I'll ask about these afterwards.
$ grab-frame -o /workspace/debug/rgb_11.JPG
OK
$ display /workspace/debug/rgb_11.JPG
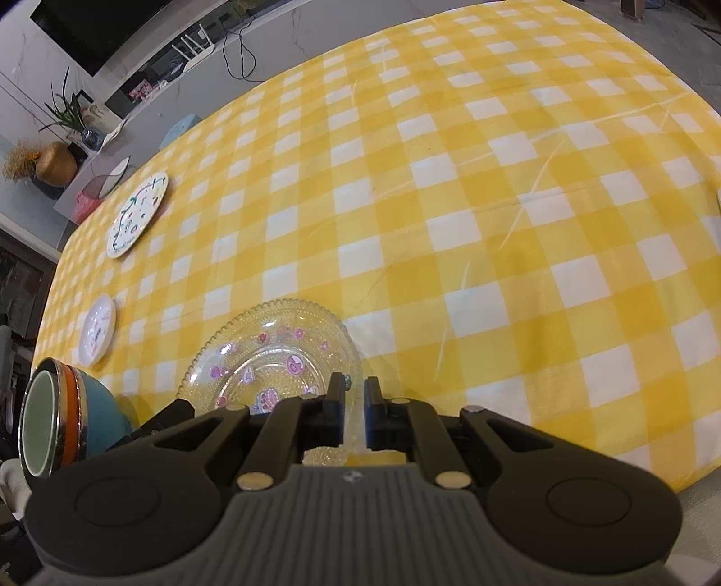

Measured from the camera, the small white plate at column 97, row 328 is 343 millimetres away.
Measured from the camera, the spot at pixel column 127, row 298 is 337 millimetres away.
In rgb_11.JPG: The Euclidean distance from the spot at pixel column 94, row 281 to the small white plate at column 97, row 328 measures 115 millimetres.
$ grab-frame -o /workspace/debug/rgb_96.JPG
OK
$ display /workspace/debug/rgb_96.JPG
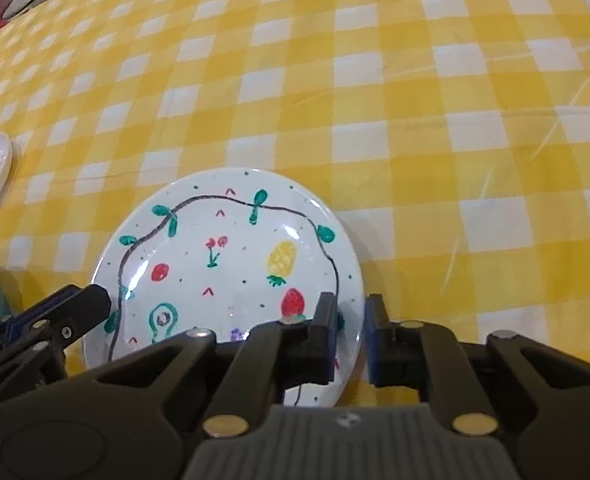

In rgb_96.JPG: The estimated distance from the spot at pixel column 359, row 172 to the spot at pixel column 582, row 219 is 117 millimetres.
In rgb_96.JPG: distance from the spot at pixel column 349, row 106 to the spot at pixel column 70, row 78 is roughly 288 millimetres
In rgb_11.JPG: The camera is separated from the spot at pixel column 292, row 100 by 356 millimetres.
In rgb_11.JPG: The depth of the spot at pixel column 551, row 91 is 216 millimetres.
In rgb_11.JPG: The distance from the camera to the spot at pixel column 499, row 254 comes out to 186 millimetres.
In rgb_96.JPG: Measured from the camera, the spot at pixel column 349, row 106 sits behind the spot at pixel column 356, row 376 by 78 millimetres.
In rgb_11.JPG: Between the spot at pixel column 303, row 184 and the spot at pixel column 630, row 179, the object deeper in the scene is the spot at pixel column 303, row 184.
